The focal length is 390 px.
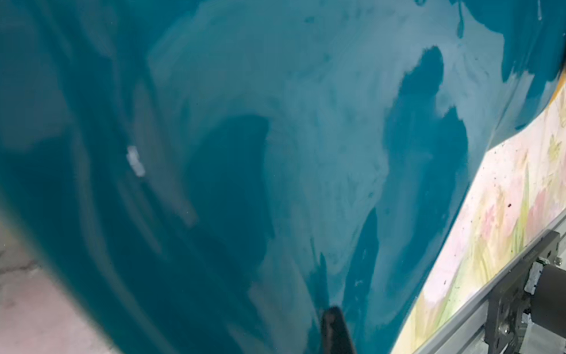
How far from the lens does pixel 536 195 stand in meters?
0.42

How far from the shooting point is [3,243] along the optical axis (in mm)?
110

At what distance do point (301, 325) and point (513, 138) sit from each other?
328 mm

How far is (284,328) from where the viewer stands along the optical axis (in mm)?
88

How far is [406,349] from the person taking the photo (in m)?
0.29

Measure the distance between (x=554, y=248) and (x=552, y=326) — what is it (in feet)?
0.34

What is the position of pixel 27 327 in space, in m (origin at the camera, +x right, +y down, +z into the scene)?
(-0.070, 0.038, 0.120)

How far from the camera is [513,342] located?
42.6cm

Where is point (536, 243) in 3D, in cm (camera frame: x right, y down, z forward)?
(30.6, 7.4, 46.1)

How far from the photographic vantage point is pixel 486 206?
1.084ft

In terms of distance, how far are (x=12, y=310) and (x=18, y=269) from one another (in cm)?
1.1

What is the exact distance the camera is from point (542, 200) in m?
0.44

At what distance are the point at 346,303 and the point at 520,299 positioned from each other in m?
0.33

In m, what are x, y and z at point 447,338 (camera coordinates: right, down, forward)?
(0.137, 0.122, 0.334)

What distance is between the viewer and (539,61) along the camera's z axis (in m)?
0.18

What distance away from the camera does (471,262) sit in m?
0.34
